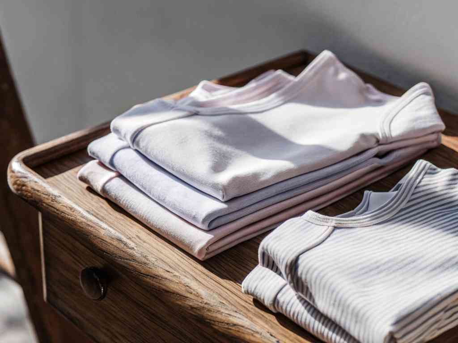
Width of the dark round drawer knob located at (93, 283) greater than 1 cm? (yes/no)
Yes.
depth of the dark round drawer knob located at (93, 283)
72.7 cm or so.
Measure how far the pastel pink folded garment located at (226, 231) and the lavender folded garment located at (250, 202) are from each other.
Roughly 2.9 cm.
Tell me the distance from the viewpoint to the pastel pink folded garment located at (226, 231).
67.5 cm, roughly.
